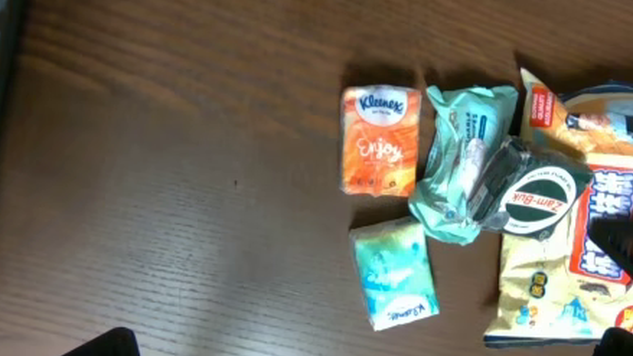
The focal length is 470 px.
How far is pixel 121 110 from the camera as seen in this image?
0.327m

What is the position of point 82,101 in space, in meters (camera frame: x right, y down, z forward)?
(-0.152, -0.050, 0.324)

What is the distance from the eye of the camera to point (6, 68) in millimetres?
307

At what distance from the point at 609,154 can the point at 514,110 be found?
7.5 cm

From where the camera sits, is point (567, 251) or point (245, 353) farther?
point (245, 353)

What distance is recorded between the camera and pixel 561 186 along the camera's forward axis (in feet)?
0.964

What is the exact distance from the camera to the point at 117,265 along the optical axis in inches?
13.49

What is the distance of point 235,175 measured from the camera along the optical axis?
341 mm

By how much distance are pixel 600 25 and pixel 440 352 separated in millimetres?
293

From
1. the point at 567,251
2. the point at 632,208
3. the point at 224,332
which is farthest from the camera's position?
the point at 224,332

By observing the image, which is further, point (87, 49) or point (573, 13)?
point (573, 13)

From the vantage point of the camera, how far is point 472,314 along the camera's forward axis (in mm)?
376

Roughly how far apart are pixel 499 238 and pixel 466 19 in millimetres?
173

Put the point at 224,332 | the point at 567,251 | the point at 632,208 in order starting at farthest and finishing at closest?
1. the point at 224,332
2. the point at 567,251
3. the point at 632,208

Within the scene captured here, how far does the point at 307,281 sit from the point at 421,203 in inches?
4.22

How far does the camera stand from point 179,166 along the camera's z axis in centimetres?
33.6

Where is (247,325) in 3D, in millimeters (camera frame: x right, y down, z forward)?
(-52, 112, 359)

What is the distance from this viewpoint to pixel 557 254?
1.081 feet

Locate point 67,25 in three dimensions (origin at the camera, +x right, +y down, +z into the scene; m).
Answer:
(-0.158, -0.097, 0.316)

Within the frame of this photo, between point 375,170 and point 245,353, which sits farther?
point 245,353

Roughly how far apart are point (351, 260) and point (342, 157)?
0.086m

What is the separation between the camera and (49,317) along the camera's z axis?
344 mm

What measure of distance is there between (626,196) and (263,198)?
251 millimetres
